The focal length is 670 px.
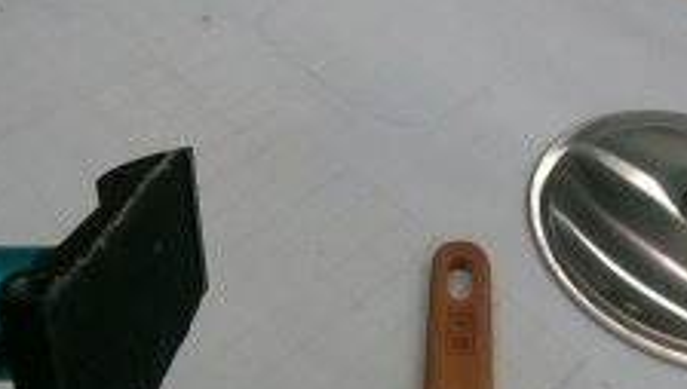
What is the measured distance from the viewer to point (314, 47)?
0.389 metres

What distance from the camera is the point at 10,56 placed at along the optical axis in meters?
0.392

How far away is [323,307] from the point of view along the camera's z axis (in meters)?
0.272

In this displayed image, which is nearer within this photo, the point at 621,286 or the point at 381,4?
the point at 621,286

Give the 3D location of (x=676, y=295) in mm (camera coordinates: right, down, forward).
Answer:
(134, 41, 261)

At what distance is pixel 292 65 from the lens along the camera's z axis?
0.378 meters

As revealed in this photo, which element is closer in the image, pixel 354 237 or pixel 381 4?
pixel 354 237

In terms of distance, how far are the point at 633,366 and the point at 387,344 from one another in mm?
93

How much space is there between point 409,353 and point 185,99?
0.189 metres

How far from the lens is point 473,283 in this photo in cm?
26.8

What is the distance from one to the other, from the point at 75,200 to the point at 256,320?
111mm

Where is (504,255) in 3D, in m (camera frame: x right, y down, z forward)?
(0.070, 0.026, 0.285)

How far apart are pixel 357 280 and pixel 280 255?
36mm

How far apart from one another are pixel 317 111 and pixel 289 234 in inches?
3.19

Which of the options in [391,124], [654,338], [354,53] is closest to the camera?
[654,338]

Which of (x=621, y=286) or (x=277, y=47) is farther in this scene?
(x=277, y=47)

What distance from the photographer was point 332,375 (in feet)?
0.830

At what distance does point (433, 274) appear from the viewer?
27.2cm

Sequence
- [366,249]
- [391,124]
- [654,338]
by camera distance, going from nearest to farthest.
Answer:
[654,338], [366,249], [391,124]

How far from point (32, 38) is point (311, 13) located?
0.167 metres

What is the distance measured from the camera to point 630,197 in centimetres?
29.5

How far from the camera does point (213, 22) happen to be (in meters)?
0.410

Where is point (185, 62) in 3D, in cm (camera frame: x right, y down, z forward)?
(-8.9, -7.6, 38.2)
